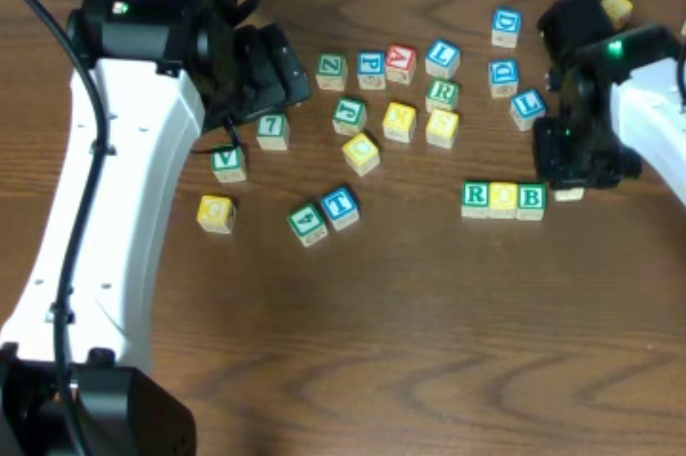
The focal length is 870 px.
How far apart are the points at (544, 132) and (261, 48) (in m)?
0.286
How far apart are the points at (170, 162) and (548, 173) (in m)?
0.413
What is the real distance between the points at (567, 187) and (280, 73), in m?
0.298
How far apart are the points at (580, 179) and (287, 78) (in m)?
0.293
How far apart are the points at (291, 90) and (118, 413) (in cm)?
36.9
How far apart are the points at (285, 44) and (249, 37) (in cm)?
3.7
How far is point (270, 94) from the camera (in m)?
0.695
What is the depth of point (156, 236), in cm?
49.2
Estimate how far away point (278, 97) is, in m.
0.696
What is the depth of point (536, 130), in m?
0.840
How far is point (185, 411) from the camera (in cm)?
49.6
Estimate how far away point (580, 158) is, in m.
0.805
